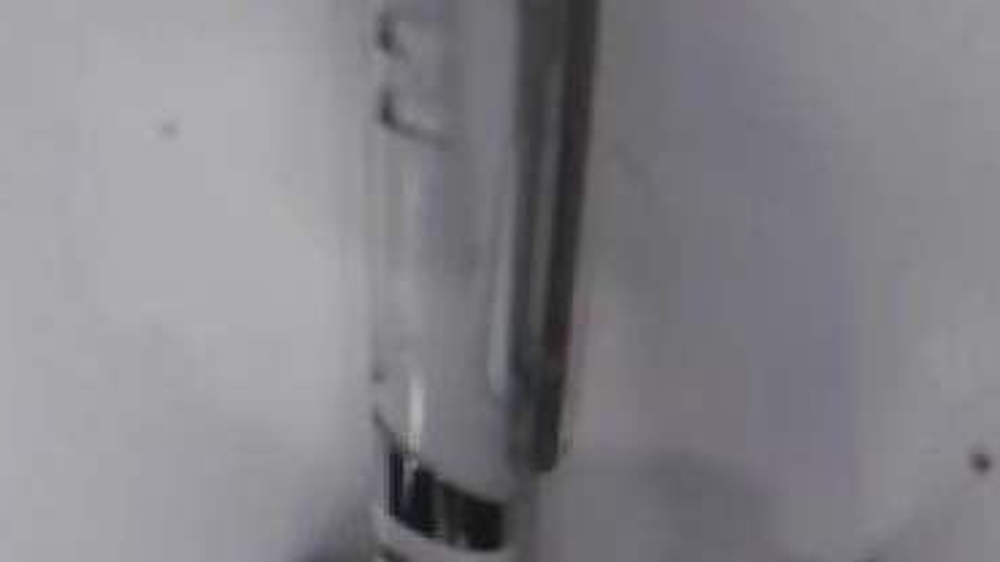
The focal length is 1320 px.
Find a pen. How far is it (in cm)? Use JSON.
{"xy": [452, 441], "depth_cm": 9.9}
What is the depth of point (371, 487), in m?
0.111
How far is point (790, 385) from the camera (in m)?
0.108
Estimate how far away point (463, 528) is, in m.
0.102
